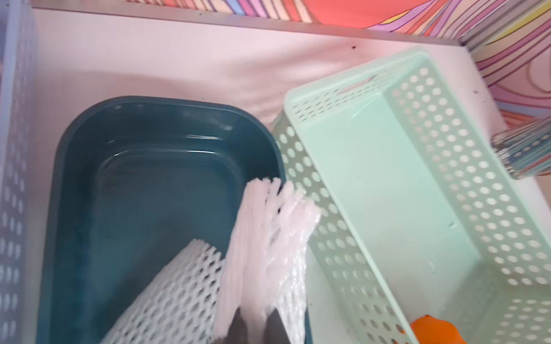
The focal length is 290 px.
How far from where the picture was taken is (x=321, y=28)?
0.459 metres

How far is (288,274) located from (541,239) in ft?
1.320

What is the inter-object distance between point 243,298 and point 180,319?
12.1 centimetres

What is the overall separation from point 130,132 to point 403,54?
320 mm

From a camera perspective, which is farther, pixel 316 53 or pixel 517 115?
pixel 517 115

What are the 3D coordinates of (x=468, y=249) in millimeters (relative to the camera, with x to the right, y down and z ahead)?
(262, 99, 417)

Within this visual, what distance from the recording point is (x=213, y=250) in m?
0.215

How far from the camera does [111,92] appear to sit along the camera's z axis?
264 millimetres

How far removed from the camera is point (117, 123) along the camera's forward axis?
0.701ft

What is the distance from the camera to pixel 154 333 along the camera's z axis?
0.614ft

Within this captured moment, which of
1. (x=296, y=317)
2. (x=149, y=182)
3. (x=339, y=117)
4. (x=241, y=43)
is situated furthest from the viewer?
(x=339, y=117)

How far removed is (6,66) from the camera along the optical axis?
0.520 feet

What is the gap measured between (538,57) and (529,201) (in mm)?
262

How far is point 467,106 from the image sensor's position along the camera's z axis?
1.787 ft

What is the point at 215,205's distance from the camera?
27.3cm

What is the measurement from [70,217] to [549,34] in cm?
78.4

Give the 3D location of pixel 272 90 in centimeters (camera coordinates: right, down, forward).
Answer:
(-0.5, -9.6, 35.4)

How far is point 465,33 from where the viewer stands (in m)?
0.643

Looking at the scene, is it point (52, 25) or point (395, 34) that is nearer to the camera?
point (52, 25)

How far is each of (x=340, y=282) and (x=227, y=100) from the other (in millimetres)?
214

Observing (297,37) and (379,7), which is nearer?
(297,37)

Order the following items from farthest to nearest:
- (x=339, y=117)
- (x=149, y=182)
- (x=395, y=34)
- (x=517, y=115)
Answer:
(x=517, y=115)
(x=395, y=34)
(x=339, y=117)
(x=149, y=182)

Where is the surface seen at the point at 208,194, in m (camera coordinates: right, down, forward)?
(-0.065, 0.020, 0.272)
